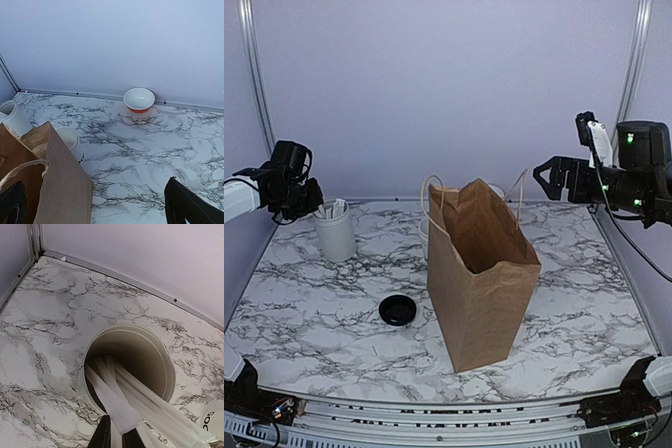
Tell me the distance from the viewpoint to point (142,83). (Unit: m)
0.626 m
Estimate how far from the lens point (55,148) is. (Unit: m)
0.221 m
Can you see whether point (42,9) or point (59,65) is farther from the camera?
point (59,65)
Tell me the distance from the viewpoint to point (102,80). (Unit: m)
0.667 m
